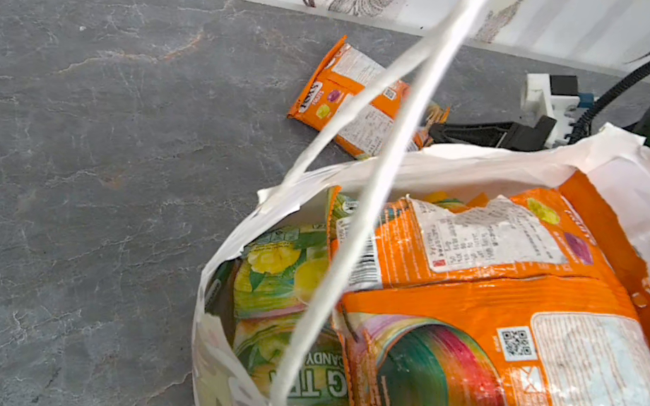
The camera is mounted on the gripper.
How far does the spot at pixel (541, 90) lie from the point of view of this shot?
56.0 cm from the camera.

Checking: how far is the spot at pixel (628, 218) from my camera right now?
About 27.9 cm from the camera.

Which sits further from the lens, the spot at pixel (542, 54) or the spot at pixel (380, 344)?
The spot at pixel (542, 54) is the farther one.

